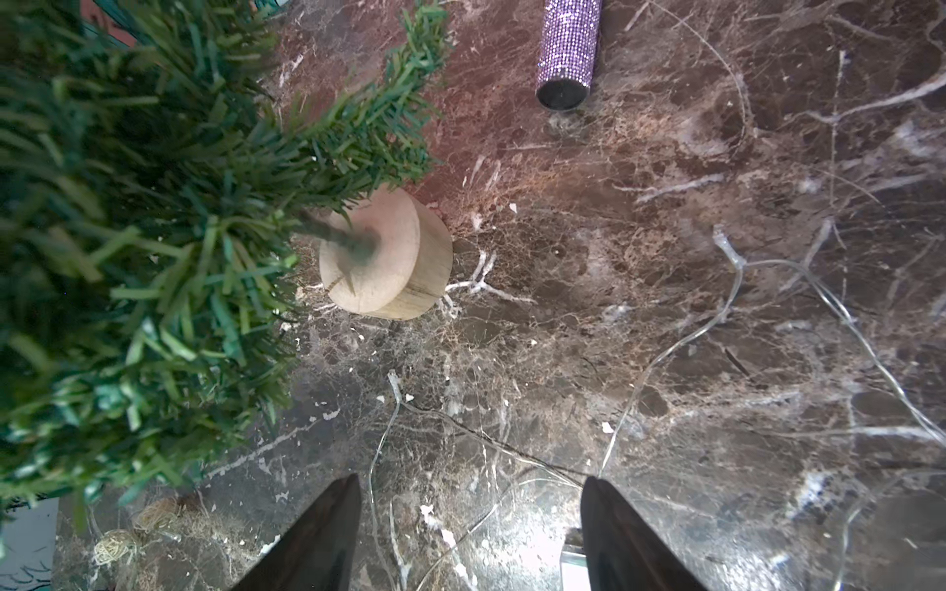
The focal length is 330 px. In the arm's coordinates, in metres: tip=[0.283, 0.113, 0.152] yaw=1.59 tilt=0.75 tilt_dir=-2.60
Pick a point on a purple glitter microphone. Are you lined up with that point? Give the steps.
Purple glitter microphone: at (569, 29)
Where the gripper would land if lowered straight down: (559, 421)
Error right in the picture: about 0.022 m
Error up in the picture: about 0.235 m
Picture right, in the arm's axes = (cos(yaw), sin(yaw)) = (cos(1.59), sin(1.59)) = (-0.019, 1.000)
Picture up, in the arm's axes = (-sin(yaw), cos(yaw)) = (-1.000, -0.019)
Move = error right * picture right + error up * picture up = 0.022 * (-0.019, 1.000) + 0.235 * (-1.000, -0.019) = (-0.235, 0.018) m
New position = tip + move = (0.283, 0.113) + (-0.235, 0.018) = (0.048, 0.131) m
Distance to move = sqrt((-0.235)^2 + 0.018^2) = 0.236 m
Lined up (within 0.02 m)? 0.236 >= 0.02, so no
